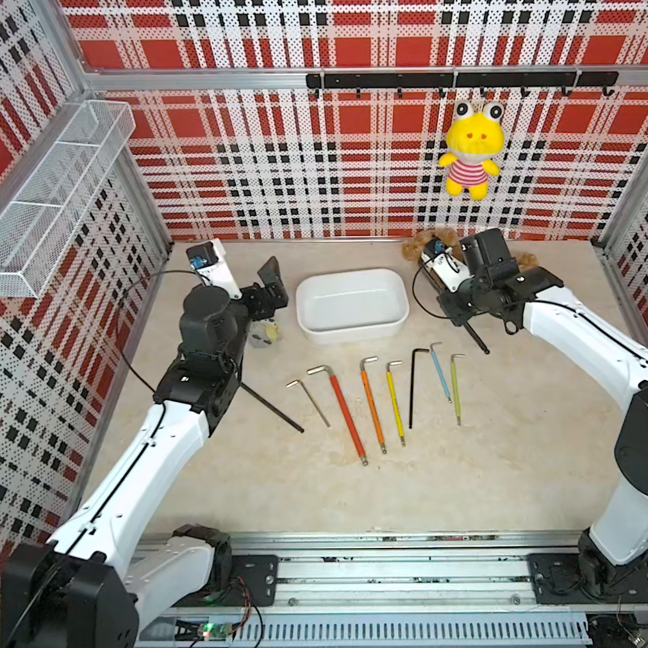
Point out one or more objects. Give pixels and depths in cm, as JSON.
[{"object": "orange handled hex key", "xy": [372, 404], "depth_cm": 94.3}, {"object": "yellow handled hex key", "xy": [394, 397], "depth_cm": 95.5}, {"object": "red handled hex key", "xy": [338, 393], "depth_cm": 95.7}, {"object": "small silver hex key", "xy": [296, 381], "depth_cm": 97.7}, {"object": "yellow frog plush toy", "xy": [474, 136], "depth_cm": 92.9}, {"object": "long black hex key", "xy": [242, 384], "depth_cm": 97.7}]
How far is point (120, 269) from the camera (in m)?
1.088
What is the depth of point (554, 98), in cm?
97.7
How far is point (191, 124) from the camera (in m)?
1.012
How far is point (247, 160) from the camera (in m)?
1.102
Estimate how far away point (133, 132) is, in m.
0.924
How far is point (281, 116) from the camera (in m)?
1.006
